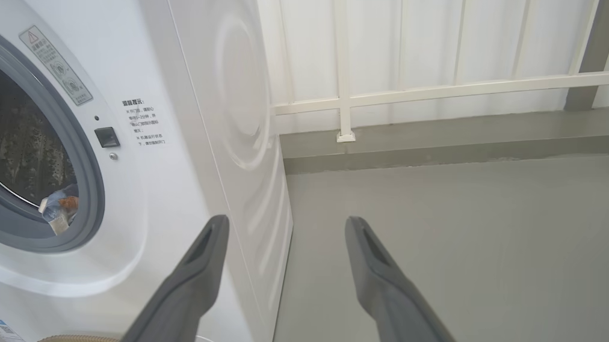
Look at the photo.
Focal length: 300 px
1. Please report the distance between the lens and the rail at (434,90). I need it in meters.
1.173 meters.
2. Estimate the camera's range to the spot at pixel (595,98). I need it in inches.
Roughly 49.3 inches.
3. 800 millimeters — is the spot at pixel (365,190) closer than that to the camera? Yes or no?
no
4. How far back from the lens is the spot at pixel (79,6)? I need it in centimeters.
Roughly 23.7 centimeters from the viewpoint.
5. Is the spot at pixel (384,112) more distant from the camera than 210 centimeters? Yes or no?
no
